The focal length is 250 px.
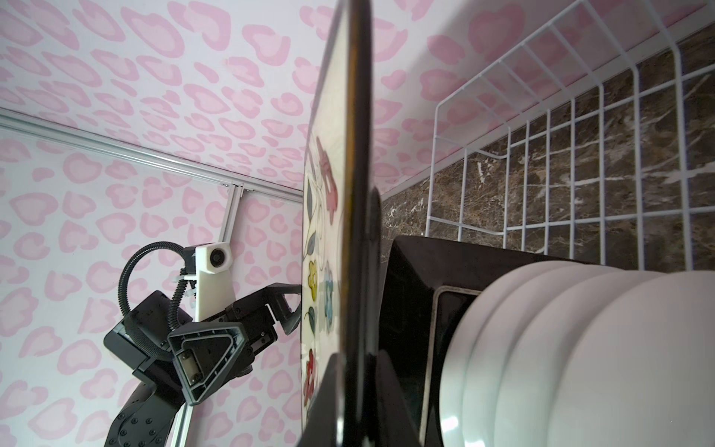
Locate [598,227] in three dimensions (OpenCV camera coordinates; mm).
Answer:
(260, 2, 266)

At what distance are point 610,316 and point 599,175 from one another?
21.7 centimetres

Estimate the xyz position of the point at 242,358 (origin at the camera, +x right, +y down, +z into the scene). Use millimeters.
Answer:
(-123, 136, 273)

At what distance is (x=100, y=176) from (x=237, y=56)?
55.3 cm

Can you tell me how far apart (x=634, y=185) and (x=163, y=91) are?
2.270 feet

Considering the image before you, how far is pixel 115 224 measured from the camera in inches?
24.88

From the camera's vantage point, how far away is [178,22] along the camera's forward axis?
13.09 inches

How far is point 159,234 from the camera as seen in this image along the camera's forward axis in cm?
66.7

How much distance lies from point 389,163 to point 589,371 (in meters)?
0.51

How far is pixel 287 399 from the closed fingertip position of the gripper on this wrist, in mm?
800

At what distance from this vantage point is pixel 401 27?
0.979 ft

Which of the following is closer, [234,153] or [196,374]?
[196,374]

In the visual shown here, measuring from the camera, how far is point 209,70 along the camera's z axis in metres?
0.40

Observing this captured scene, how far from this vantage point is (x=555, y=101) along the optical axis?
1.094 feet

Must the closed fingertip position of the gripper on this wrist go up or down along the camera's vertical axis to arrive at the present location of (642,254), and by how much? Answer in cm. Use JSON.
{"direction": "up", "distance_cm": 2.5}

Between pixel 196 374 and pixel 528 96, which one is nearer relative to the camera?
pixel 196 374

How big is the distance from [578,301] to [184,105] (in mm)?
635

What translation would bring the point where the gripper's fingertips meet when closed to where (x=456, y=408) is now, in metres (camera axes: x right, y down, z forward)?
(0.069, 0.067, 0.076)

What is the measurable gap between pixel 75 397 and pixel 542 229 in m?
0.97

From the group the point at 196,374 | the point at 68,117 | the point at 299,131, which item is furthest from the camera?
the point at 68,117

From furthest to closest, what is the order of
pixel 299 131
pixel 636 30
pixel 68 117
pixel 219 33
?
pixel 68 117 → pixel 299 131 → pixel 219 33 → pixel 636 30

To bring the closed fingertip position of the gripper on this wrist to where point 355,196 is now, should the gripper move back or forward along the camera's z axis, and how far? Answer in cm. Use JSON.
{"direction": "back", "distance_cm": 2.1}

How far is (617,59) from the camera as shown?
281 mm

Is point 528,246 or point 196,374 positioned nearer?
point 196,374

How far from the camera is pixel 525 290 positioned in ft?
0.58

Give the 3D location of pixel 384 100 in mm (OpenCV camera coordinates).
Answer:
(49, -190, 410)

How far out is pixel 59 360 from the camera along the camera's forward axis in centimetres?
55.9
